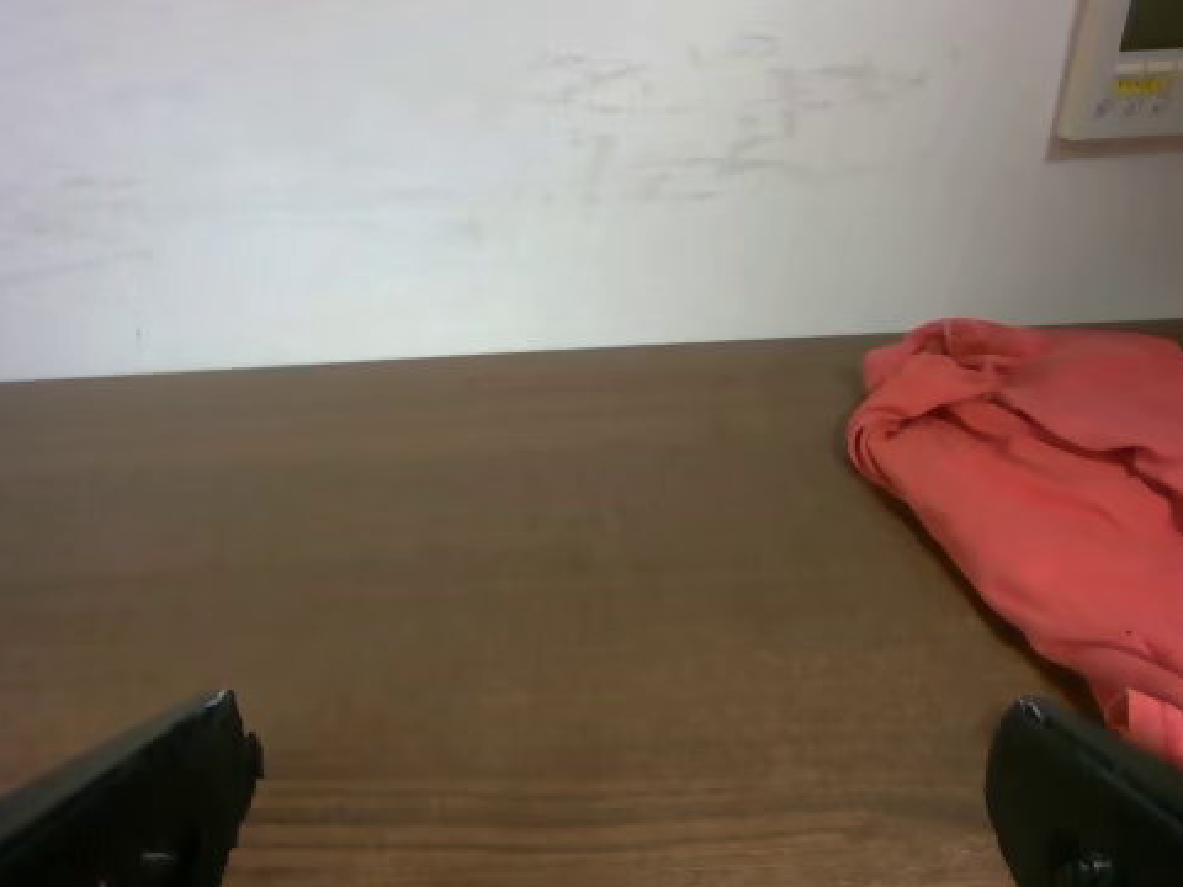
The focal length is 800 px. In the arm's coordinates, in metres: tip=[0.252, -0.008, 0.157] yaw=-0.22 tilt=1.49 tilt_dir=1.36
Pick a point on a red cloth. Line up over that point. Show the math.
Red cloth: pixel (1181, 545)
Spot straight below the gripper: below the image
Gap right in the image ≈ 0.251 m
Gap up in the image ≈ 0.234 m
Image right, in the arm's axes = (cos(yaw), sin(yaw)) = (cos(-0.22), sin(-0.22)) = (0.976, -0.218)
Image up, in the arm's axes = (-sin(yaw), cos(yaw)) = (0.218, 0.976)
Move = gap right * image right + gap up * image up = 0.251 * (0.976, -0.218) + 0.234 * (0.218, 0.976) = (0.296, 0.174) m
Target = tip + move = (0.252, -0.008) + (0.296, 0.174) = (0.548, 0.166) m
Length of the move = sqrt(0.296^2 + 0.174^2) = 0.343 m
Lined up before the move (within 0.02 m)? 0.343 >= 0.02, so no
